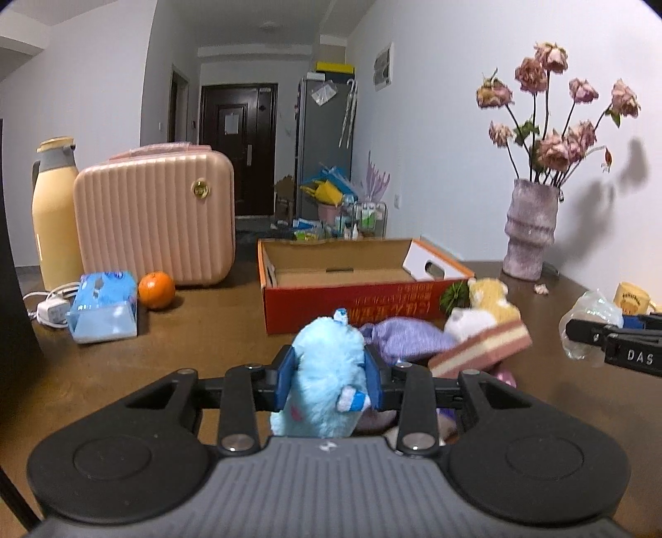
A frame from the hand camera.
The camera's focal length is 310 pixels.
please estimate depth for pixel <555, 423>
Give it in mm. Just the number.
54
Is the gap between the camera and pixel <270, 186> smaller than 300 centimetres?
nope
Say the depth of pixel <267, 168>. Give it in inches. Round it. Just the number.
179
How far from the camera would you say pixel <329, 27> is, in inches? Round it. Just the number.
107
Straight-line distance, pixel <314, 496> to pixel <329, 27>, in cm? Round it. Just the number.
394
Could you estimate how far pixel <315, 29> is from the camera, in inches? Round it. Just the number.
118
